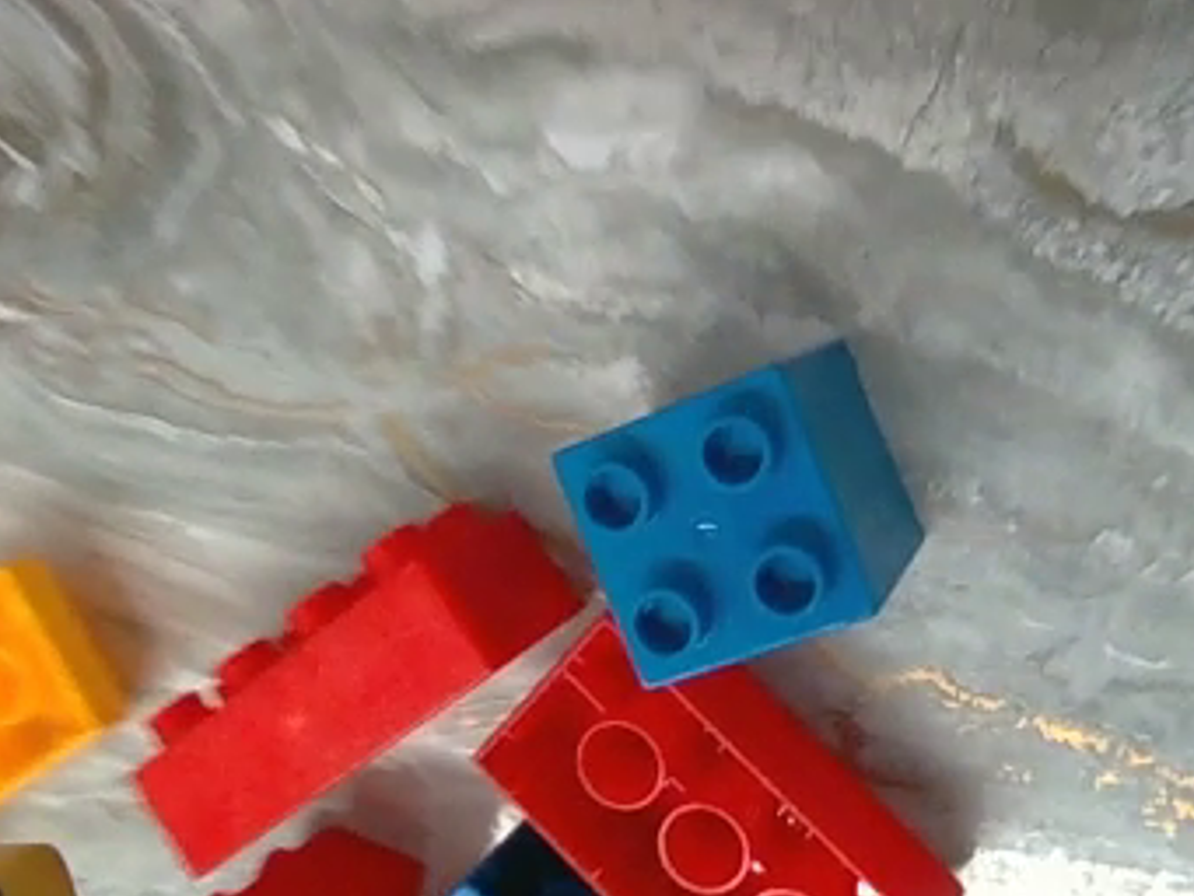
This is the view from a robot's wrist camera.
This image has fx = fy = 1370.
Tell me how wide the blue brick at (747, 523) is. Use millimetres. Answer in a sentence.
To fit around the blue brick at (747, 523), the fingers should spread 31 millimetres.
At what distance from the camera does the blue brick at (747, 523) appear? Use millimetres. Answer in a sentence.
From the look of it, the blue brick at (747, 523) is 163 millimetres from the camera.
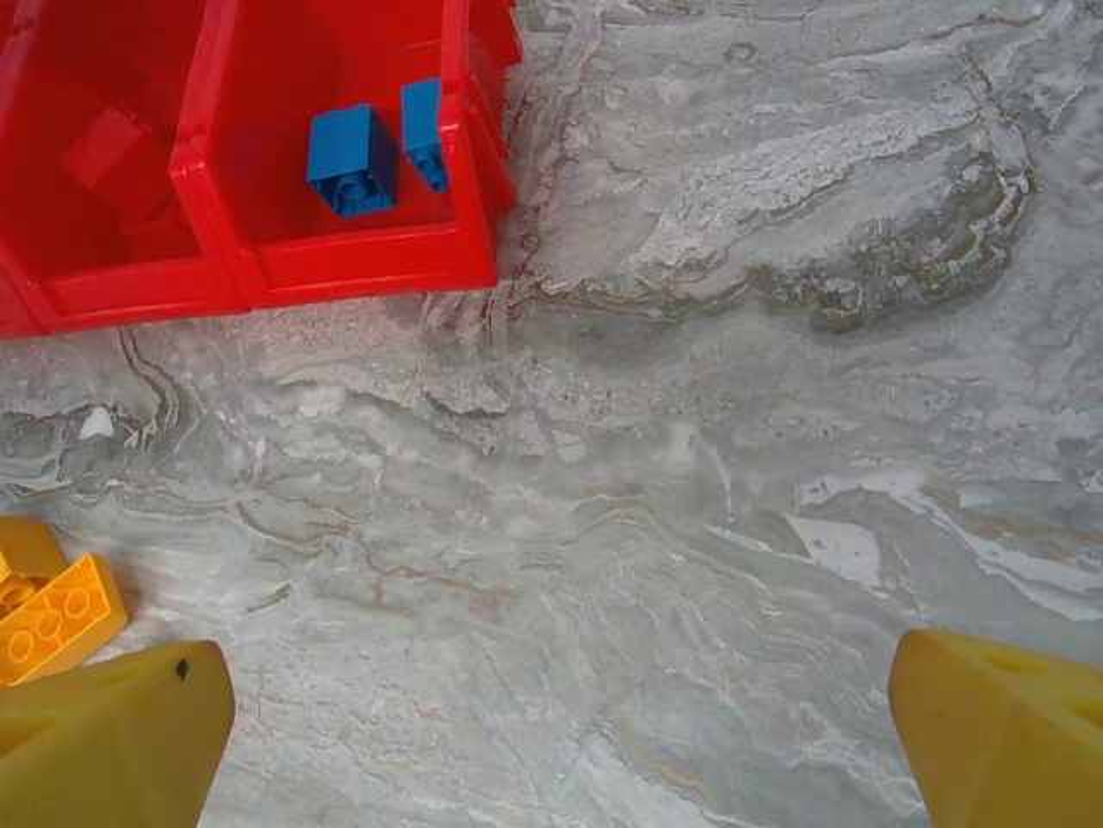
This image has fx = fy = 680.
Tell me how wide the small blue lego at (354, 150) is. Use millimetres. Answer in a sentence.
To fit around the small blue lego at (354, 150), the fingers should spread 42 millimetres.
At what distance from the camera does the orange lego at (74, 613) appear? Use millimetres. Answer in a sentence.
From the look of it, the orange lego at (74, 613) is 297 millimetres from the camera.
